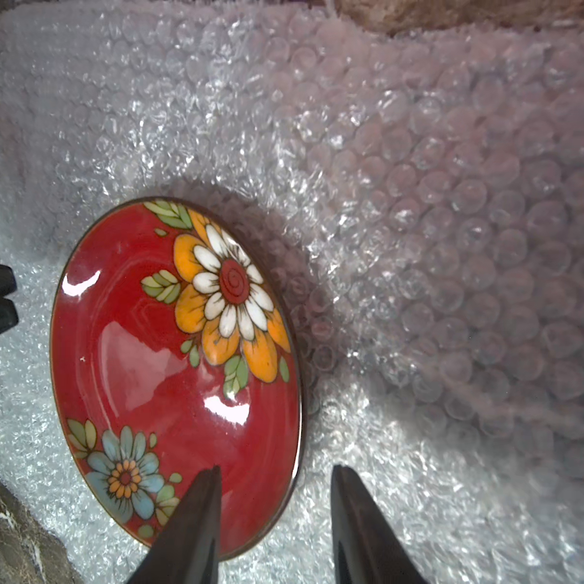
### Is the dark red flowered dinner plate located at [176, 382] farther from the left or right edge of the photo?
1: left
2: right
2

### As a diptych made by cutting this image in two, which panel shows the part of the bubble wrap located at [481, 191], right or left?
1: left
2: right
2

